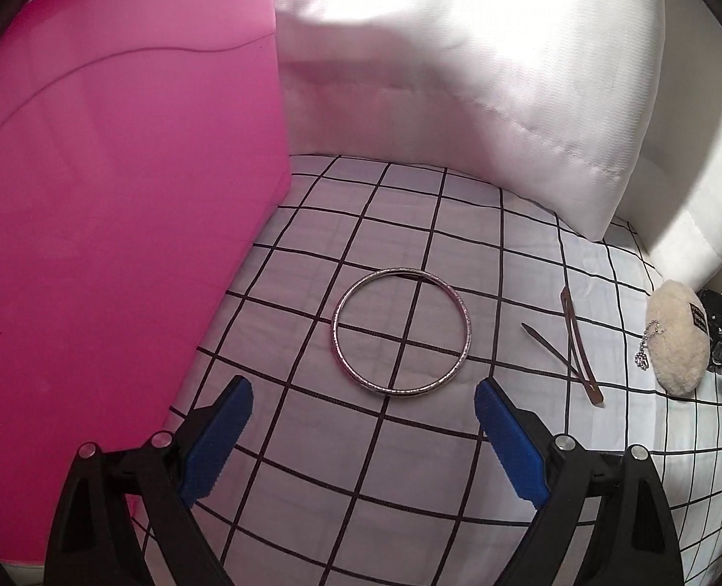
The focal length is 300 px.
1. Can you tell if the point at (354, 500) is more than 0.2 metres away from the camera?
No
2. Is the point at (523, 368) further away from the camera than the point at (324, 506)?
Yes
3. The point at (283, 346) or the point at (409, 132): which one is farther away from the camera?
It's the point at (409, 132).
